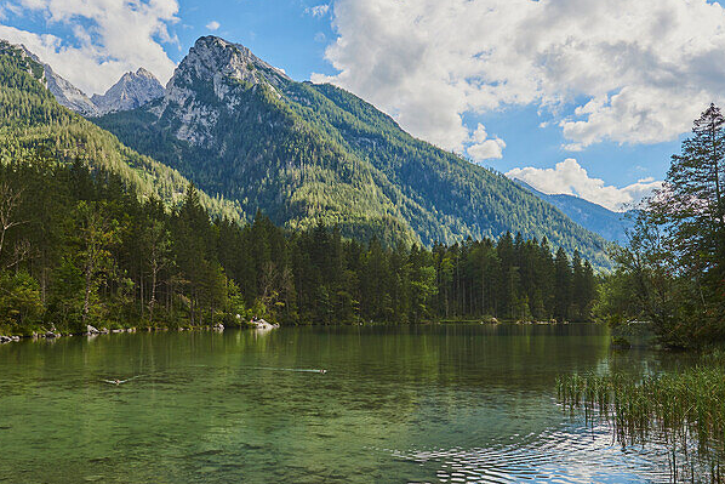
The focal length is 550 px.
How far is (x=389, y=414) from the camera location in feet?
58.8

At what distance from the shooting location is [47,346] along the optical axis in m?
44.6

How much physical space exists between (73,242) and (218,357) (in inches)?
1675

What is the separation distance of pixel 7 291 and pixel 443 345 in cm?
4649

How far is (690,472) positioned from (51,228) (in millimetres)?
67392

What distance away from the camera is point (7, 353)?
36148 millimetres

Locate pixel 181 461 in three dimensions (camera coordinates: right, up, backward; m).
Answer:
(-3.98, -4.78, -11.17)

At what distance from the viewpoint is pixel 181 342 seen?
5612 centimetres

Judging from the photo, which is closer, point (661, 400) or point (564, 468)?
point (564, 468)

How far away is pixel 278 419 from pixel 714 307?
35.8 metres

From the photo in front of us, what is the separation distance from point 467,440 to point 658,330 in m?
37.9

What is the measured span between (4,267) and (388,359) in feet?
149

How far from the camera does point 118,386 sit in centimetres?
2226

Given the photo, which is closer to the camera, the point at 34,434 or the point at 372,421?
the point at 34,434

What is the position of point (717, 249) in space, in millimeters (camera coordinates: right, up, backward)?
(25797, -804, -45558)

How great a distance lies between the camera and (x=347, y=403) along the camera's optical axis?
19973mm

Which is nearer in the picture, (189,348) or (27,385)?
(27,385)

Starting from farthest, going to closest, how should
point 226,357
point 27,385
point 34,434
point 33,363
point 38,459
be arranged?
point 226,357 → point 33,363 → point 27,385 → point 34,434 → point 38,459

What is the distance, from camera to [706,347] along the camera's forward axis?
40908mm

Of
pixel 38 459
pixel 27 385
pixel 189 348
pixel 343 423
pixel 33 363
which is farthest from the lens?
pixel 189 348

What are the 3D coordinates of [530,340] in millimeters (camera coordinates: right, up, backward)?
(19997, -12449, -71235)

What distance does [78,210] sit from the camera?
74672 millimetres

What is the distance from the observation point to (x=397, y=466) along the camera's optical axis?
11609mm
